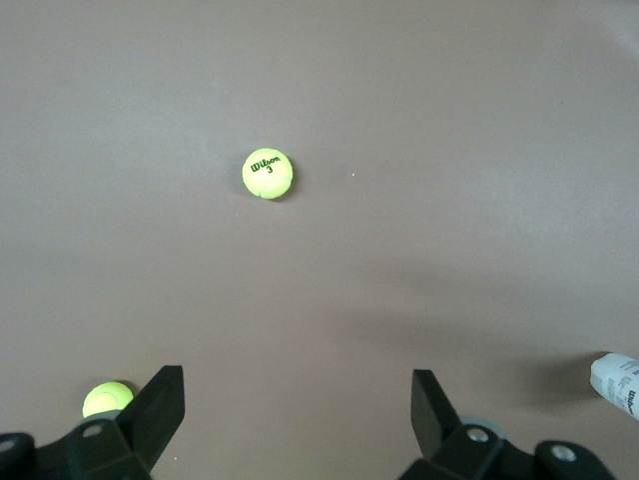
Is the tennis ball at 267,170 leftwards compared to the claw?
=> yes
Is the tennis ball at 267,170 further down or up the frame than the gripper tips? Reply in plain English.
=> In the frame, the tennis ball at 267,170 appears further up.
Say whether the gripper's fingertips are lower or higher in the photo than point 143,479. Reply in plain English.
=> The gripper's fingertips are higher in the photo.
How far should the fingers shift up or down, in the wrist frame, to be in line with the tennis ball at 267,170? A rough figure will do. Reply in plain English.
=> Looks like 128 mm up.
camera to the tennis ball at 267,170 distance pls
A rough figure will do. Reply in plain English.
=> Around 510 mm.
